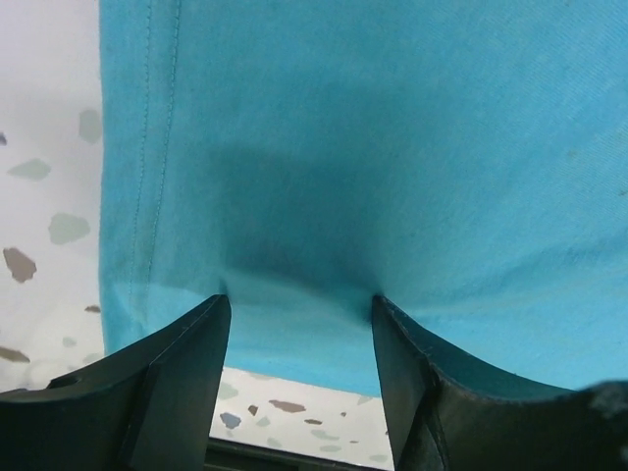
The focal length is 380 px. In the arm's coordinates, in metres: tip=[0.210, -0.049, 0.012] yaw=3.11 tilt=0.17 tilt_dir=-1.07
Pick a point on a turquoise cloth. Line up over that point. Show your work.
Turquoise cloth: pixel (312, 156)
Going straight down, the gripper lands at: (299, 298)
Error right in the picture ≈ 0.004 m
Error up in the picture ≈ 0.061 m
Picture right, in the arm's axes = (cos(yaw), sin(yaw)) = (cos(3.11), sin(3.11)) = (-1.000, 0.032)
Picture up, in the arm's axes = (-sin(yaw), cos(yaw)) = (-0.032, -1.000)
Move = error right × picture right + error up × picture up = 0.004 × (-1.000, 0.032) + 0.061 × (-0.032, -1.000) = (-0.006, -0.061) m
Goal = tip + move = (0.210, -0.049) + (-0.006, -0.061) = (0.204, -0.110) m
Distance to move = √((-0.006)² + (-0.061)²) = 0.061 m
Lined up already (within 0.02 m)? 0.061 ≥ 0.02, so no
